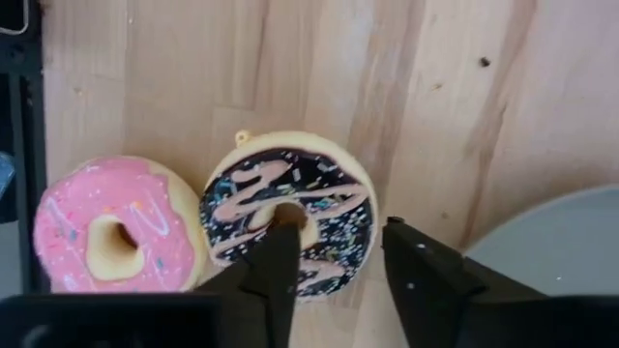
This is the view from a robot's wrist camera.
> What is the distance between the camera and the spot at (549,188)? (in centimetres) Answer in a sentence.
The spot at (549,188) is at a depth of 15.4 cm.
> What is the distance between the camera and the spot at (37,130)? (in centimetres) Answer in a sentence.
The spot at (37,130) is at a depth of 16.8 cm.
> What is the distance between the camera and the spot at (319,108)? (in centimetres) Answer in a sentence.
The spot at (319,108) is at a depth of 15.4 cm.
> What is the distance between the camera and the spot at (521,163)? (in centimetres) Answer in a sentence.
The spot at (521,163) is at a depth of 15.3 cm.
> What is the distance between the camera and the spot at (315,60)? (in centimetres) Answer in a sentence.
The spot at (315,60) is at a depth of 14.9 cm.
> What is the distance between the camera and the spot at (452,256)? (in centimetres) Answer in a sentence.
The spot at (452,256) is at a depth of 7.4 cm.
